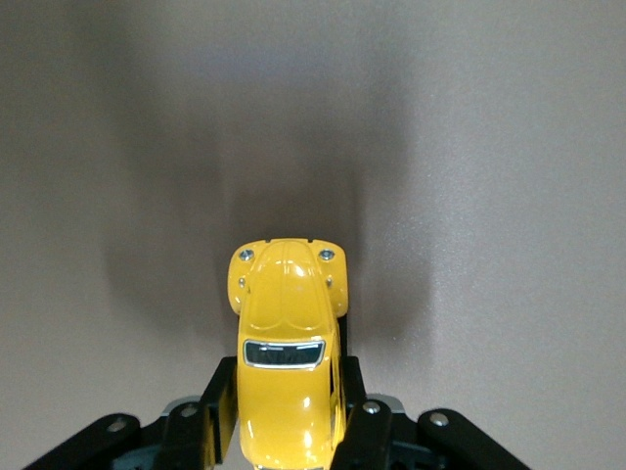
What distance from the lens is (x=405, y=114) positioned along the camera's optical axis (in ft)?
0.489

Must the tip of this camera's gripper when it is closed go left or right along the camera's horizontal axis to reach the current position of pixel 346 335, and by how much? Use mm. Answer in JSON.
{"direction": "right", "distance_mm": 25}

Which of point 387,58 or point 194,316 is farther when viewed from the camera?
point 194,316

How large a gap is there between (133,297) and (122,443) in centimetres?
8.3

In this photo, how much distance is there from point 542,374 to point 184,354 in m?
0.159

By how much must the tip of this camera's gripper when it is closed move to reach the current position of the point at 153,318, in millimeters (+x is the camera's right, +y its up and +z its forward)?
(-64, 22, 10)

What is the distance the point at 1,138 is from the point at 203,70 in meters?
0.097

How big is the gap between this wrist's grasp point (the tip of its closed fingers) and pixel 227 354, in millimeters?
32

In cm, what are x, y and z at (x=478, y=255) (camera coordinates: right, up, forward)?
(6.7, -0.8, 15.6)

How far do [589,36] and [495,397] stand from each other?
0.149m

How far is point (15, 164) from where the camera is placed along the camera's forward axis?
0.547ft

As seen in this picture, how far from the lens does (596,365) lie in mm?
159

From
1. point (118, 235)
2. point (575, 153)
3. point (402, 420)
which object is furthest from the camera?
point (118, 235)

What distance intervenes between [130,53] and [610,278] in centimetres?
21.7

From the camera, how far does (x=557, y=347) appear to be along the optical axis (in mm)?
159

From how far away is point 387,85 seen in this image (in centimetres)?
14.8

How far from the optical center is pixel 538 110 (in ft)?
0.474

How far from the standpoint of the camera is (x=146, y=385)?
0.589 feet

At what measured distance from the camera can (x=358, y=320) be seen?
0.165 metres

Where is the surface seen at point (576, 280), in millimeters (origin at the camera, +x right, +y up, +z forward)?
(107, -18, 154)

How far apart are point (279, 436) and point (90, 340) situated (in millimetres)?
110

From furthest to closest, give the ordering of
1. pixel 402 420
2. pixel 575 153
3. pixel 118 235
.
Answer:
pixel 118 235 > pixel 575 153 > pixel 402 420

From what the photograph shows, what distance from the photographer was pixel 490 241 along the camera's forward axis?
0.155 m

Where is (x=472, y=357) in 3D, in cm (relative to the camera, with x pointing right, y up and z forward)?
(6.8, -5.3, 16.3)

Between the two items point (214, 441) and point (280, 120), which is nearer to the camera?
point (214, 441)

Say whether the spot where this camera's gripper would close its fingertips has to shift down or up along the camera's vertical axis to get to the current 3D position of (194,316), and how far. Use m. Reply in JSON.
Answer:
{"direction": "up", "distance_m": 0.023}

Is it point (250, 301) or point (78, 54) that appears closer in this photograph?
point (250, 301)
